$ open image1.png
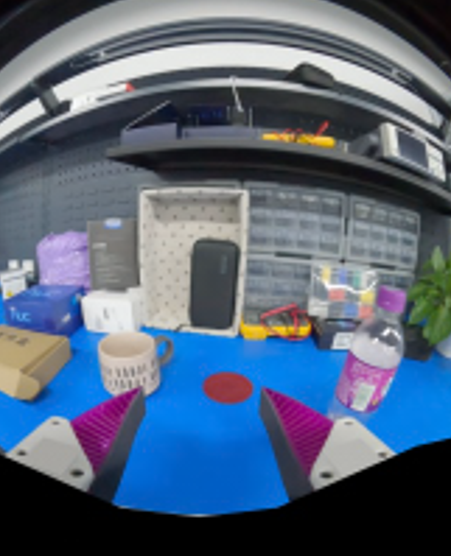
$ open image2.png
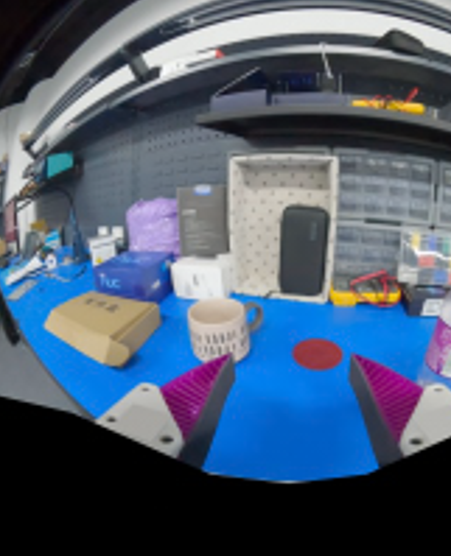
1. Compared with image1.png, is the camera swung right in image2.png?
No
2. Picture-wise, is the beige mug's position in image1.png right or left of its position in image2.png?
Left
